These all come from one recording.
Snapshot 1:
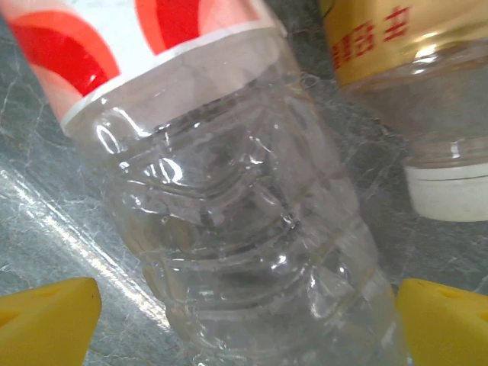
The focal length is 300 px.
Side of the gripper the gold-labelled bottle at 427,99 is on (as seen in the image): right
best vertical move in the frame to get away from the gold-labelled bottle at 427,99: down
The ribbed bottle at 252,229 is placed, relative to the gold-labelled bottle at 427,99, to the left in this shot.
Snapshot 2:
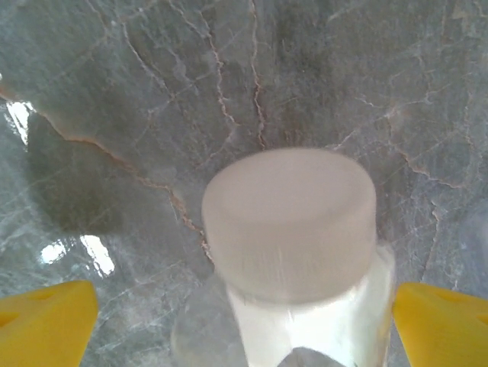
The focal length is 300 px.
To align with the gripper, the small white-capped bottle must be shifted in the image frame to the left.
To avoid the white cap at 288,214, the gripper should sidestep left.
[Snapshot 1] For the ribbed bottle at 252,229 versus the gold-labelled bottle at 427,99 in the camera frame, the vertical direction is down.
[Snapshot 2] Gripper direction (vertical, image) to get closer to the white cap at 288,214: up.
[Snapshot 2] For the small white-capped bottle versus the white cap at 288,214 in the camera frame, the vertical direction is down.
